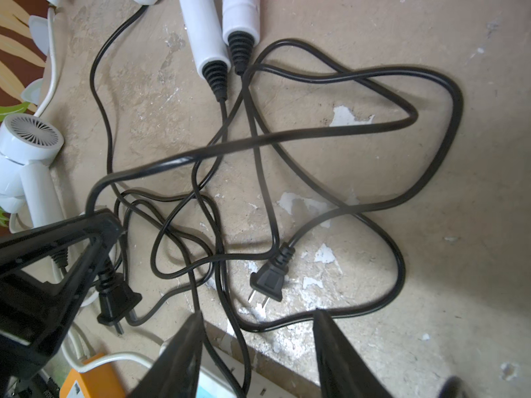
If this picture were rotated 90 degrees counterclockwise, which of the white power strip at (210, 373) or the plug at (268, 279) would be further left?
The plug.
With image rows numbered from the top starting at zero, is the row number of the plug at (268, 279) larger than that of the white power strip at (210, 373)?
No.
